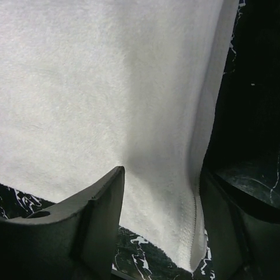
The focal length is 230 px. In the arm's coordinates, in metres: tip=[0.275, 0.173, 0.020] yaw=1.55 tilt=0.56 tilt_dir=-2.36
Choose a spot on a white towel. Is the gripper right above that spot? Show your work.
White towel: at (92, 87)
Going straight down, the gripper lands at: (161, 172)
Error right in the image ~ -0.050 m
Error up in the image ~ 0.050 m
Image right, in the arm's axes = (cos(yaw), sin(yaw)) = (cos(1.55), sin(1.55)) = (0.021, 1.000)
Image up, in the arm's axes = (-sin(yaw), cos(yaw)) = (-1.000, 0.021)
Move = error right * image right + error up * image up = -0.050 * (0.021, 1.000) + 0.050 * (-1.000, 0.021) = (-0.051, -0.049) m
Goal = tip + move = (0.275, 0.173) + (-0.051, -0.049) = (0.224, 0.124) m
Length of the move = sqrt((-0.051)**2 + (-0.049)**2) = 0.071 m
Lined up (within 0.02 m)? 0.071 >= 0.02, so no
